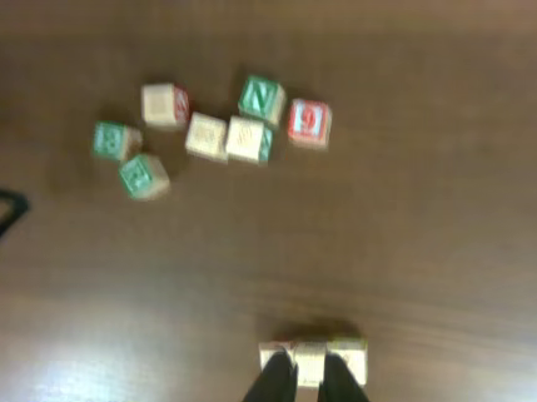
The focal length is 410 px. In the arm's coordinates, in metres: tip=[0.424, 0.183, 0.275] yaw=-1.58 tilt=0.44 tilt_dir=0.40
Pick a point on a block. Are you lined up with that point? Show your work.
Block: at (262, 104)
Spot straight below the gripper: (363, 253)
Offset right in the image ≈ -0.086 m
Offset up in the image ≈ 0.131 m
Image right, in the arm's axes = (cos(yaw), sin(yaw)) = (cos(-1.58), sin(-1.58)) = (-0.009, -1.000)
Image up, in the arm's axes = (-sin(yaw), cos(yaw)) = (1.000, -0.009)
Move = offset right × image right + offset up × image up = -0.086 × (-0.009, -1.000) + 0.131 × (1.000, -0.009) = (0.132, 0.085) m
Target = tip + move = (0.424, 0.183) + (0.132, 0.085) = (0.556, 0.268) m
Length of the move = √(0.132² + 0.085²) = 0.157 m
Lined up (within 0.02 m)? 0.157 ≥ 0.02, so no
